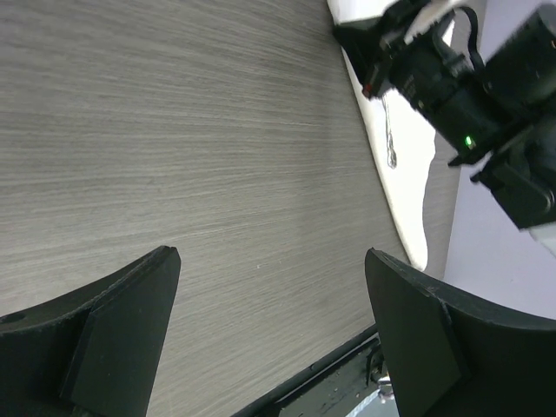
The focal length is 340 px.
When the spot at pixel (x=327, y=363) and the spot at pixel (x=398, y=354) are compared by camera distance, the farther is the spot at pixel (x=327, y=363).
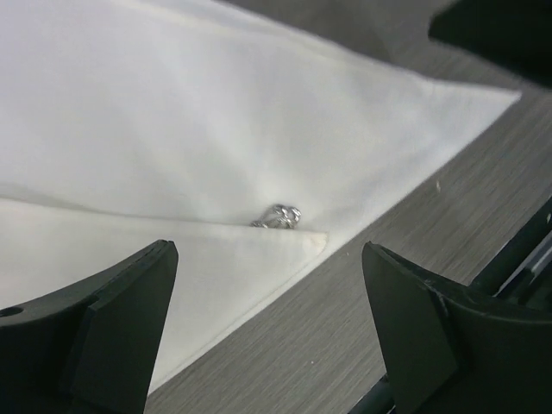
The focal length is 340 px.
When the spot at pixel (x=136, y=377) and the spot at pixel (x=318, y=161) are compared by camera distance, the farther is the spot at pixel (x=318, y=161).
